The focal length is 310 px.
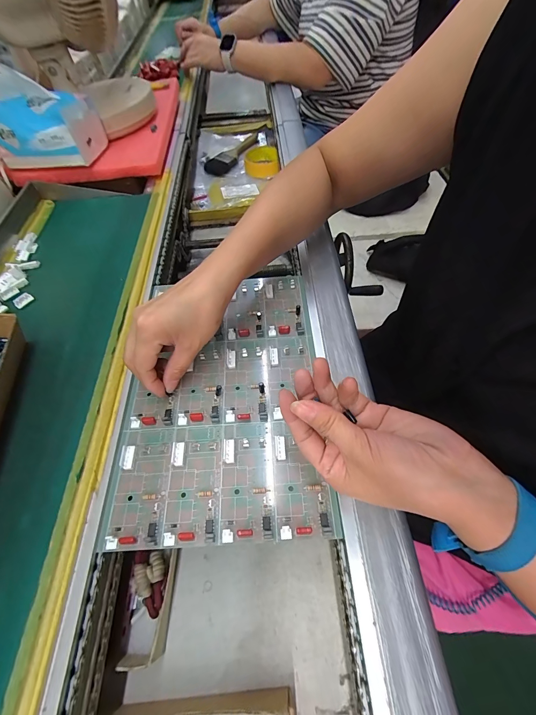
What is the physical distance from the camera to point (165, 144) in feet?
1.777

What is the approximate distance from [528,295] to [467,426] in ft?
0.385

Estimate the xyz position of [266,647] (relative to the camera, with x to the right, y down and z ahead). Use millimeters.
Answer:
(-1, 259, 278)

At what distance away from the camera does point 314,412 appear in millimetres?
218

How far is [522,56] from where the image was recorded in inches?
7.19

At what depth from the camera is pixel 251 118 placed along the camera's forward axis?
78.4 cm

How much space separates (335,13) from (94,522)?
937mm

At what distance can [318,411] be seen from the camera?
0.218 m

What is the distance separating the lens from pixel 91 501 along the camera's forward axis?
0.835 ft

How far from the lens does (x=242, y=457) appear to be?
0.273 metres

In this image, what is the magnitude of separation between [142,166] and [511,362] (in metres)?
0.550

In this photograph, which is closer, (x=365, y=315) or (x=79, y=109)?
(x=79, y=109)

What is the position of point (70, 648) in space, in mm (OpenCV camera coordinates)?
(-131, 194, 207)

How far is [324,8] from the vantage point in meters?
0.623

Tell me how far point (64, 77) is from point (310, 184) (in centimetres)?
53.5

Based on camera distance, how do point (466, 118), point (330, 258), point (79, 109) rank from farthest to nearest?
point (79, 109) → point (330, 258) → point (466, 118)

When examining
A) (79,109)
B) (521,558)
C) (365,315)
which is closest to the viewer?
(521,558)

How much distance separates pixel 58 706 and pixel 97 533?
9.3 centimetres

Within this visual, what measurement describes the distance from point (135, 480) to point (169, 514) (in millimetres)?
43

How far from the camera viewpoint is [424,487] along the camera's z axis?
0.180m

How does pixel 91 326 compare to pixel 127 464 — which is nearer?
pixel 127 464

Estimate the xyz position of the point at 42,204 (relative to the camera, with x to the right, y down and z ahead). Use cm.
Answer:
(-35.0, -23.7, 48.2)

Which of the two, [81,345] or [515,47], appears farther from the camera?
[81,345]
